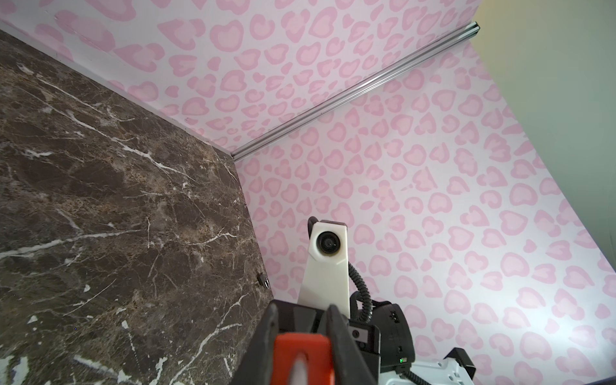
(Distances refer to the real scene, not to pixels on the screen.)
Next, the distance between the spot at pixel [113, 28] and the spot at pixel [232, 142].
approx 47.2 centimetres
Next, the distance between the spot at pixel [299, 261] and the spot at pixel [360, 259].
approx 22.2 centimetres
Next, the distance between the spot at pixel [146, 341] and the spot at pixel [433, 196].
approx 80.7 centimetres
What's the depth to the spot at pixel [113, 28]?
The spot at pixel [113, 28] sits about 36.7 centimetres away.
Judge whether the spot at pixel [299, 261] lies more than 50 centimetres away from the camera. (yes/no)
yes
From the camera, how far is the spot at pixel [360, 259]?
The camera is 76.5 centimetres from the spot at pixel [360, 259].
